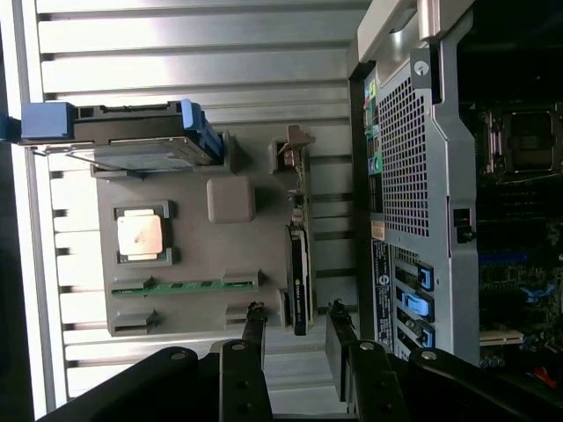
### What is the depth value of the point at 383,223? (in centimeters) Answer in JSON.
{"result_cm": 30.9}

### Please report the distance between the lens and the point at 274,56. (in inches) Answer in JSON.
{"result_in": 14.0}

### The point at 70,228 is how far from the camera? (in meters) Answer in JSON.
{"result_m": 0.356}

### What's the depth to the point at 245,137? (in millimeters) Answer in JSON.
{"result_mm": 356}

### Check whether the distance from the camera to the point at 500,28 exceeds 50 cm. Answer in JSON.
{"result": false}

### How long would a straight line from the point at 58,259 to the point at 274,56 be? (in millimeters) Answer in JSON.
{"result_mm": 308}

